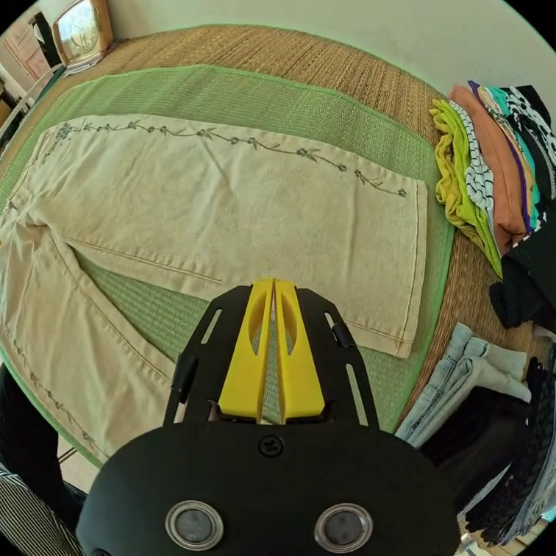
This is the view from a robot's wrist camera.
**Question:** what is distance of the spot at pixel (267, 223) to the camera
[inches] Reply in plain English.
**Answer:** The z-distance from the camera to the spot at pixel (267, 223) is 7 inches.

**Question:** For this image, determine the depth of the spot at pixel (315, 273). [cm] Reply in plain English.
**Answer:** The range from the camera to the spot at pixel (315, 273) is 17 centimeters.

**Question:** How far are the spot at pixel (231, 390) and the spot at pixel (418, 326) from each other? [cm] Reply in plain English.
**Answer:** Measured point to point, the spot at pixel (231, 390) and the spot at pixel (418, 326) are 19 centimeters apart.

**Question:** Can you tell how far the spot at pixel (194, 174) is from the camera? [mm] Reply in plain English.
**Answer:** Measured from the camera, the spot at pixel (194, 174) is 182 millimeters away.

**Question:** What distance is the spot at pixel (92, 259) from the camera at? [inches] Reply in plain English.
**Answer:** The spot at pixel (92, 259) appears at a camera distance of 6 inches.

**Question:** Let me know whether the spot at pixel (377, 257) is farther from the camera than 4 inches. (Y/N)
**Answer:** Y

